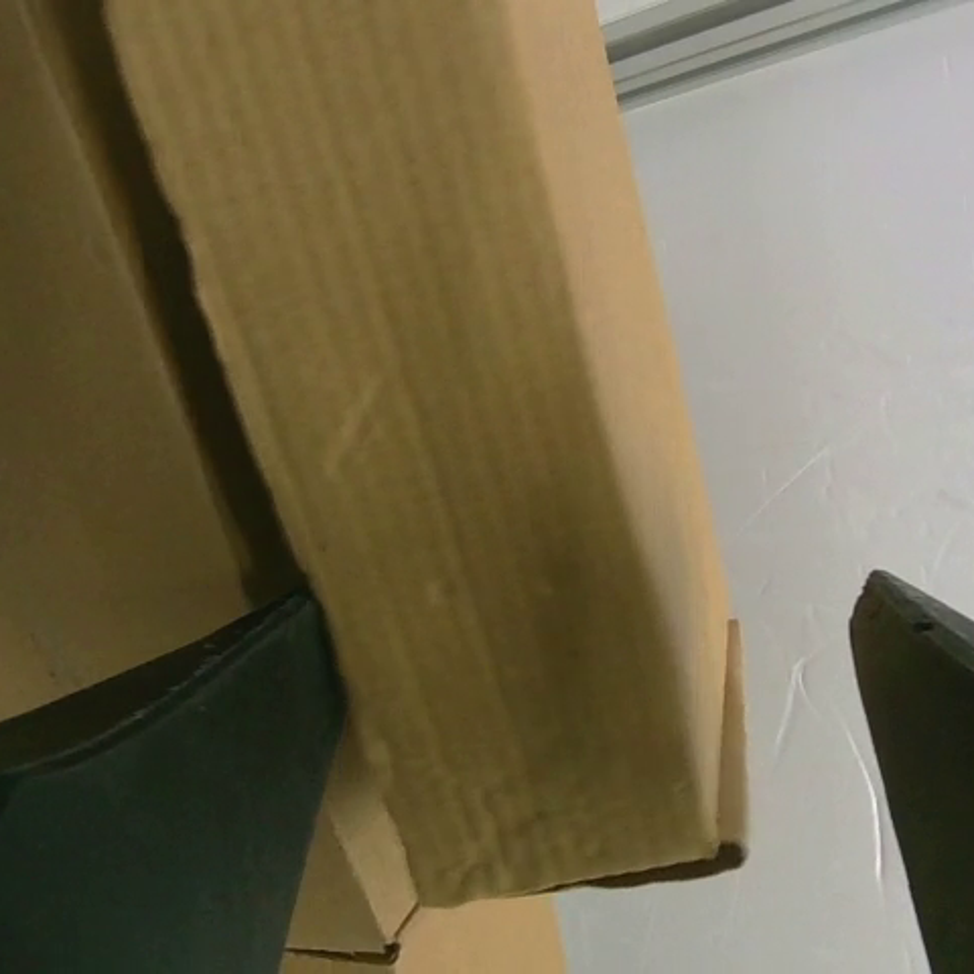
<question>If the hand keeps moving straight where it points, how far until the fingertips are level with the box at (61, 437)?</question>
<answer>19 millimetres</answer>
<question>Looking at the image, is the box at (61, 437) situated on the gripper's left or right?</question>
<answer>left</answer>
